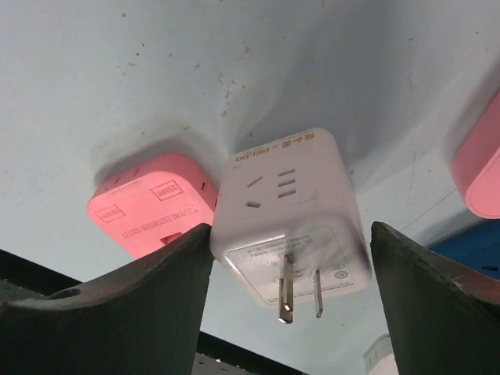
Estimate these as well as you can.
Placing cropped thumbnails of the white cube adapter at pixel (288,244) and the red cube adapter at pixel (153,201) side by side in their original left-to-right order, which would be at the left end, the white cube adapter at pixel (288,244) or the red cube adapter at pixel (153,201)?
the red cube adapter
A person faces the camera. To push the red cube adapter at pixel (153,201) toward the white cube adapter at pixel (288,244), which way should they slide it, their right or left?
left
